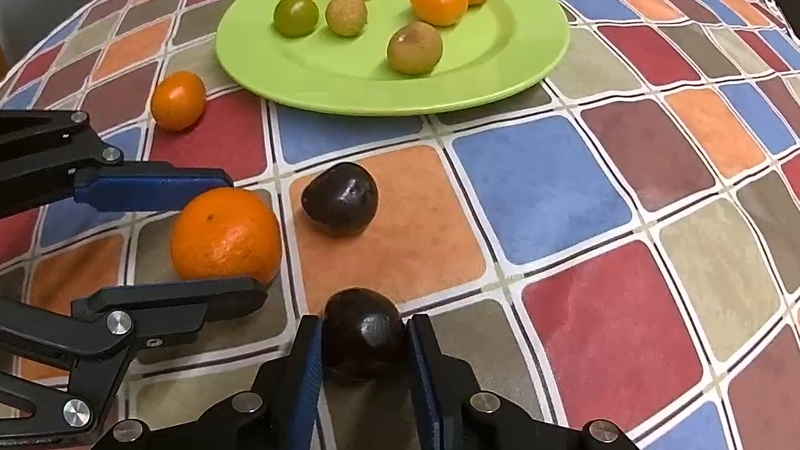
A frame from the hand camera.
### In terms of the image's left and right, which way does the orange at pixel (x=226, y=235) go to reach the green plate at pixel (x=505, y=46)?
Options: right | left
right

### How should the dark fruit at pixel (x=342, y=199) be displaced, using the camera's left/right, up/down and forward/back directions, so that it sits where the green plate at pixel (x=505, y=46) is?
Options: 87 millimetres left, 90 millimetres up, 58 millimetres forward | 87 millimetres right, 90 millimetres up, 58 millimetres forward | 87 millimetres left, 90 millimetres down, 58 millimetres forward | 87 millimetres right, 90 millimetres down, 58 millimetres forward
87 millimetres right, 90 millimetres up, 58 millimetres forward

### Would you say the dark fruit at pixel (x=342, y=199) is wider than 60 millimetres?
Options: No | Yes
No

### If the robot picked up the orange at pixel (x=226, y=235) and carried it over to the green plate at pixel (x=505, y=46), would it move up or down in the image?
Options: down | up
up

